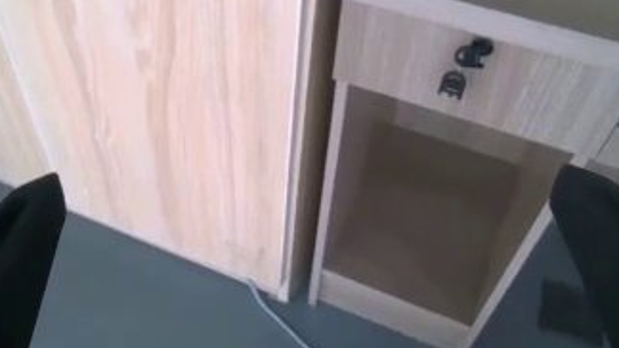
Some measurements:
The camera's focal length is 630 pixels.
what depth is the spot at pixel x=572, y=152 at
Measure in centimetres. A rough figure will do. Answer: 73 cm
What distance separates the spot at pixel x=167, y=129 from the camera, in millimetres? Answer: 892 mm
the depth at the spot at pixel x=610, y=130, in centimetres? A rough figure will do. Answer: 69 cm
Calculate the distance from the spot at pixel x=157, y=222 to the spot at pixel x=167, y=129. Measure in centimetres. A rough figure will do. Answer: 25 cm
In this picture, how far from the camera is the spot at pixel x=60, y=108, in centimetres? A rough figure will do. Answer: 95 cm
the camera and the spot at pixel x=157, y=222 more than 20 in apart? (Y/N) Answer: Y
